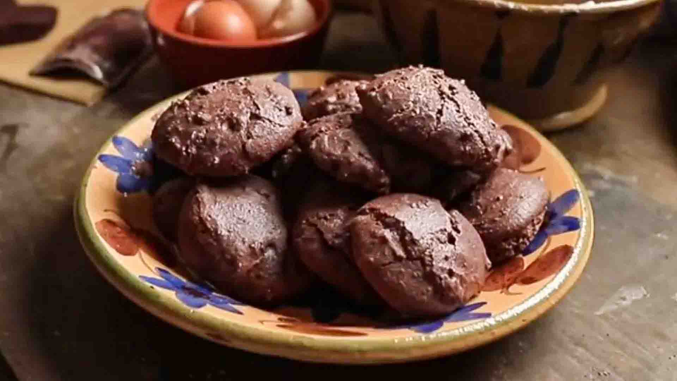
what is distance between the ceramic plate seen at x=323, y=324 and the chocolate cookie seen at x=434, y=116
A. 469 mm B. 58 mm C. 116 mm D. 234 mm
C
What is the longest dimension of the chocolate cookie seen at x=434, y=116?
A. 120 mm B. 80 mm
B
How long is the ceramic plate seen at x=323, y=324 from one end to the other?
A. 244 mm B. 128 mm
A
Estimate depth: the chocolate cookie seen at x=434, y=116.
A. 245 mm B. 409 mm C. 683 mm D. 1141 mm
C
